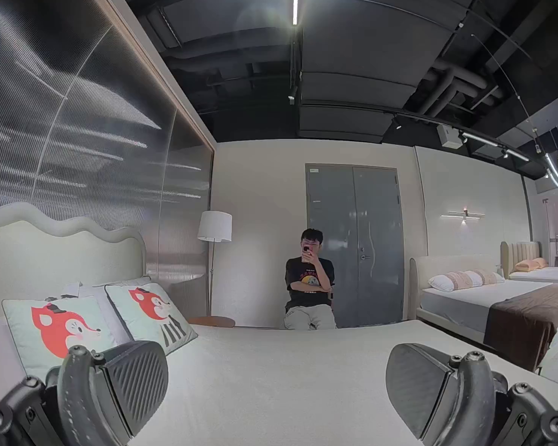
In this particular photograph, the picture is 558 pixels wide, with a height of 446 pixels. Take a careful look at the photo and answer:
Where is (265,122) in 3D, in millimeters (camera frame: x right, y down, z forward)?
(-214, -1648, 3278)

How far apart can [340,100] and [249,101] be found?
1.751m

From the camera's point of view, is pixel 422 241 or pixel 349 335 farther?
pixel 422 241

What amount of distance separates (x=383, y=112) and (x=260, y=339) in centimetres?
287.0

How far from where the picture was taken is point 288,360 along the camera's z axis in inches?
31.70

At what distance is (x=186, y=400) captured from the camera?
471mm

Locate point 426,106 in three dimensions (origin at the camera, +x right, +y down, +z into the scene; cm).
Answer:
(244.9, -203.2, 275.0)

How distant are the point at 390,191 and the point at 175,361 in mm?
3288

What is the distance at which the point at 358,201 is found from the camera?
2.977 meters

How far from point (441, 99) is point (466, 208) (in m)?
1.918

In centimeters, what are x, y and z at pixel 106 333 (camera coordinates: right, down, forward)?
(-60.2, 36.4, 51.8)

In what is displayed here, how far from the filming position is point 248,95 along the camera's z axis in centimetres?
335.4

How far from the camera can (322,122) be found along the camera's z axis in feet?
9.163

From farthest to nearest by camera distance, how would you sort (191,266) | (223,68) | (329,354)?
1. (223,68)
2. (191,266)
3. (329,354)

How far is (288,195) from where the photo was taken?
3.028 m

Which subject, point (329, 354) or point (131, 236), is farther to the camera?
point (131, 236)

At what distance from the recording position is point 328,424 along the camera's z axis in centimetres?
38.6

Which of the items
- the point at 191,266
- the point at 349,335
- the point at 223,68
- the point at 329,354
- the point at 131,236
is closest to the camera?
the point at 329,354

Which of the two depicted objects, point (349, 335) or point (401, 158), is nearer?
point (349, 335)

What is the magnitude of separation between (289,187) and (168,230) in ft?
5.796

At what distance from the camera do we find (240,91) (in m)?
3.260

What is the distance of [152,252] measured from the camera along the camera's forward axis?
5.228ft

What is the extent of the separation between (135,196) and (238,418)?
1.575 metres
